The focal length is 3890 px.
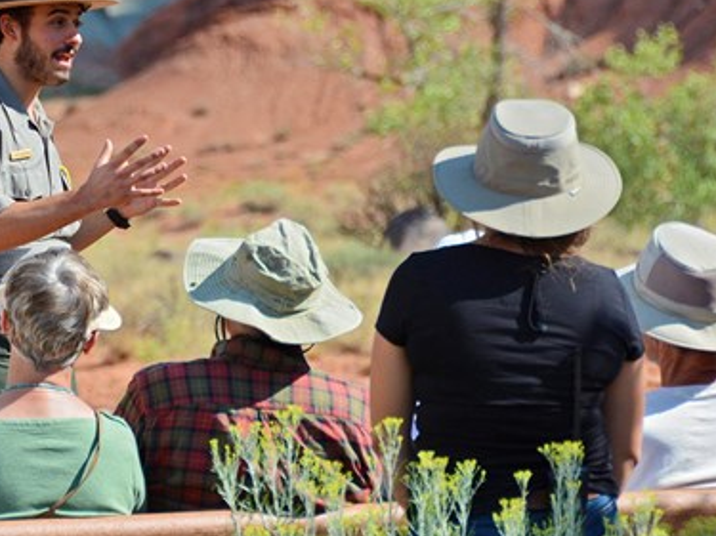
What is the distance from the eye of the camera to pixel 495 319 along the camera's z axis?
737 cm

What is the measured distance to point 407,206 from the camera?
43261mm

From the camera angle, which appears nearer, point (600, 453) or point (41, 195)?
point (600, 453)

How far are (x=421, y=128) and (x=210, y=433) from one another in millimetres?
34034

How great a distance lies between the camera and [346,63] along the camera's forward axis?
134 ft

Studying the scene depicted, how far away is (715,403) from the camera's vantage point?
8944 millimetres

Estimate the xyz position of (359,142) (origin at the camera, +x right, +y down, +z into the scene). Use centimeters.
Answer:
(3, -225, 6945)

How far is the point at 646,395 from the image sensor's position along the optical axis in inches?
348

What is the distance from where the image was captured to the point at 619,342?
7485mm

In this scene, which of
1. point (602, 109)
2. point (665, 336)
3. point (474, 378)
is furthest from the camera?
point (602, 109)

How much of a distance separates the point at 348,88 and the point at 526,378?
6897 cm

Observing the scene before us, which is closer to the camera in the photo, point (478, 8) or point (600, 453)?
point (600, 453)

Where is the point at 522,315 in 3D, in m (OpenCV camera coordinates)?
(0.31, 0.09, 7.37)

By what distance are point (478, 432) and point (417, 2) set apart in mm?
32743

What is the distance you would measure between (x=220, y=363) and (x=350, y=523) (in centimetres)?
168

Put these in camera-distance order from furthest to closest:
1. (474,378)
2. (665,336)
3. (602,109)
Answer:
(602,109), (665,336), (474,378)

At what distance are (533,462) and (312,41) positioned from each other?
219 feet

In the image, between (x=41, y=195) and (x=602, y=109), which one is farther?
(x=602, y=109)

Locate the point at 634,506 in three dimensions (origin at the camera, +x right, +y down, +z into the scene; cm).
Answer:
(53, 46, 744)

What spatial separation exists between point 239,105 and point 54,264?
225ft

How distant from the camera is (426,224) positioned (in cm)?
3892

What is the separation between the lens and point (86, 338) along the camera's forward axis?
800 cm

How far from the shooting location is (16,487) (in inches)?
304
